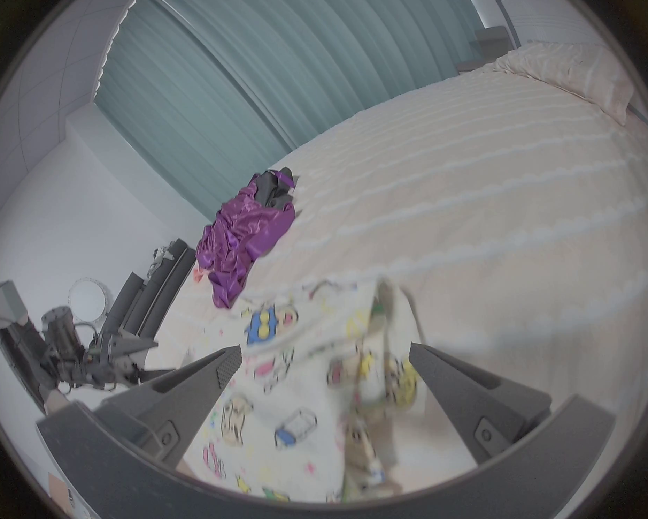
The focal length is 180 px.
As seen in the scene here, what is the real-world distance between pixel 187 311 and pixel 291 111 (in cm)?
142.0

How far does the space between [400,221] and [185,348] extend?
19.71 inches

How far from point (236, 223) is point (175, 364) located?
1.241 ft

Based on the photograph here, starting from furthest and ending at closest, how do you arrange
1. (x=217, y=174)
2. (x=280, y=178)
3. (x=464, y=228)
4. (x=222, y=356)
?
(x=217, y=174) → (x=280, y=178) → (x=464, y=228) → (x=222, y=356)

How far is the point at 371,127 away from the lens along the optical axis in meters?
0.525

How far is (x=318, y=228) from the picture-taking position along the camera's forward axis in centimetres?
30.2

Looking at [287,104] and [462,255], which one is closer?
[462,255]

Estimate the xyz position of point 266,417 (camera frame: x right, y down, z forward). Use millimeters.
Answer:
(-57, 158, 139)

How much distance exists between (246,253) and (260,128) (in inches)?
54.95

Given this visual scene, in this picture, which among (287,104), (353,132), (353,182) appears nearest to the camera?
(353,182)

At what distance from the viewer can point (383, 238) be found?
20.5cm

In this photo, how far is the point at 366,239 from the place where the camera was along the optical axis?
0.220 m

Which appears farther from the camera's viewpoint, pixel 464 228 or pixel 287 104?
pixel 287 104

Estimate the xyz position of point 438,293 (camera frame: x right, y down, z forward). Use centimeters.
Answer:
(9.5, 2.8, 13.4)

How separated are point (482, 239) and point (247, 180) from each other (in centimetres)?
191.4

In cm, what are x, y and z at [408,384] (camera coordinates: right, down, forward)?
(5.9, 8.7, 10.4)

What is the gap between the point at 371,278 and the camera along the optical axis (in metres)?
0.182

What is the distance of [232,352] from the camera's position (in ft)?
0.271

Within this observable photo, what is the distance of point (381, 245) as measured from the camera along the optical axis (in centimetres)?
20.1

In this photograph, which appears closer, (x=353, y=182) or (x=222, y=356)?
(x=222, y=356)

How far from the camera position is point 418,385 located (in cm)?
10.2

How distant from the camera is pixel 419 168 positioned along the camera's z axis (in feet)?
0.801

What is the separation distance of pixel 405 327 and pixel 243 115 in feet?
5.647
